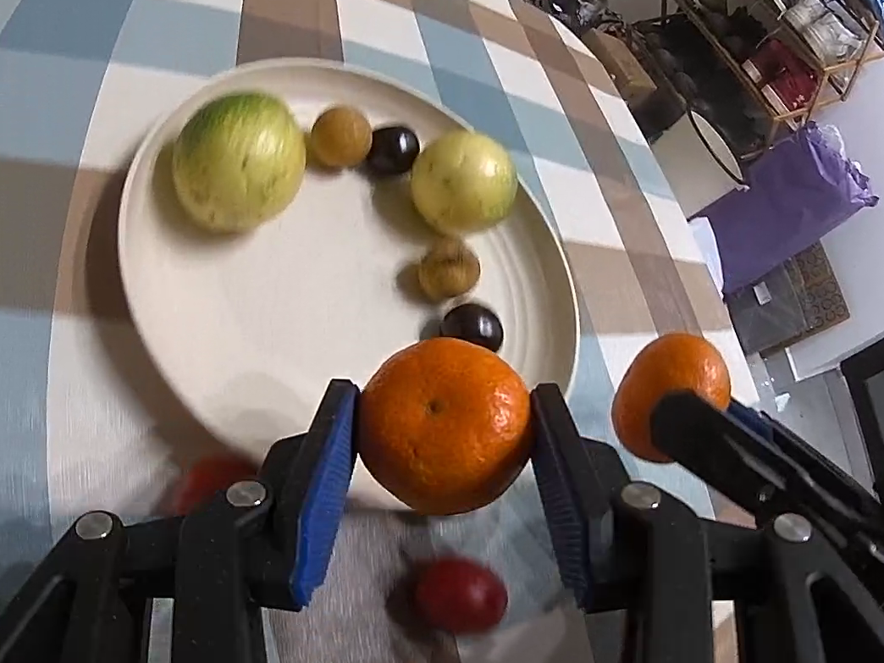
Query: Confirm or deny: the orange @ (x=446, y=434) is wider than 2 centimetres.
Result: Yes
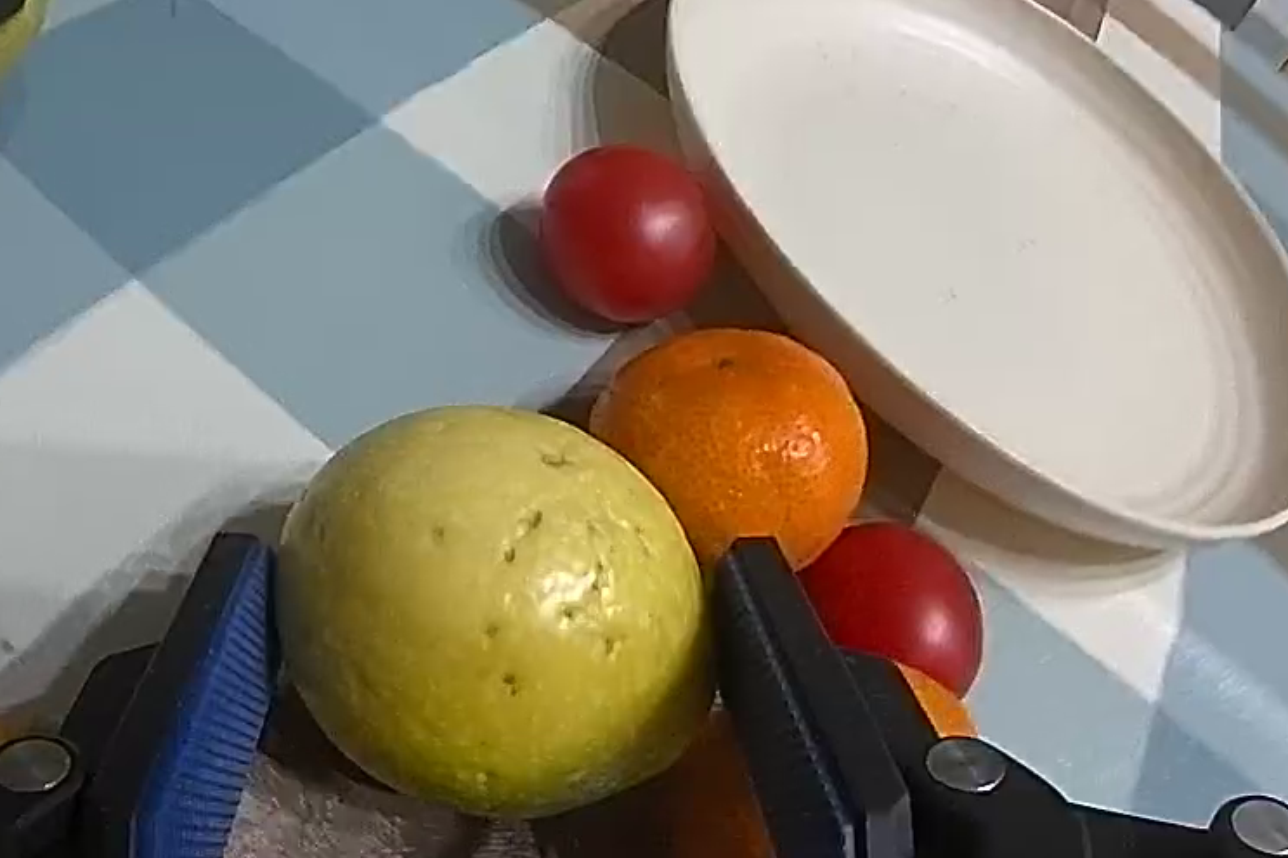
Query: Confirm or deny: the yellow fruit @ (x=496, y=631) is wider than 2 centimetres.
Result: Yes
